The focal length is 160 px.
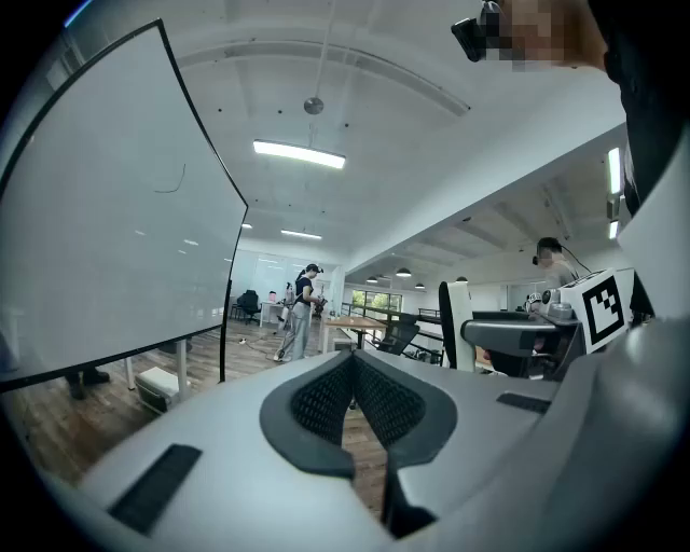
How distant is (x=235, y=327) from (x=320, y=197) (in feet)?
13.511

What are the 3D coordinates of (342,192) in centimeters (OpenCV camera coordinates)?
(-11.4, -200.2, 377.1)

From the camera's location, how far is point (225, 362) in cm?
186.5

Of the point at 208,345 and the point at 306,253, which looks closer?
the point at 208,345

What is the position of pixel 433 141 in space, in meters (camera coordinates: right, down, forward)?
(1.382, -2.095, 1.981)

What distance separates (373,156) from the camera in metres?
2.552

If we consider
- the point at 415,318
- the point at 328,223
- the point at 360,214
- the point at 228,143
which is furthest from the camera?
the point at 328,223

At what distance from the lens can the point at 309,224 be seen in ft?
18.867

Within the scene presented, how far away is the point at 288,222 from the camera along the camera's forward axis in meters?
5.516

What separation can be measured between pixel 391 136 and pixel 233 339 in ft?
15.504

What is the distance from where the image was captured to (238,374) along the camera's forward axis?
1686 mm

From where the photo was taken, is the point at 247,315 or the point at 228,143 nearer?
the point at 228,143

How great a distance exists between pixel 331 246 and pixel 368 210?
213.1 centimetres

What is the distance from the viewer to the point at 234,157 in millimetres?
2590

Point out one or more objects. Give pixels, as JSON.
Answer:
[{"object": "whiteboard", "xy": [98, 217]}]

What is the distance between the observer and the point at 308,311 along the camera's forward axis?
2.396m

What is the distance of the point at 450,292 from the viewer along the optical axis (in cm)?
17.4

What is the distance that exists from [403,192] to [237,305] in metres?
5.545
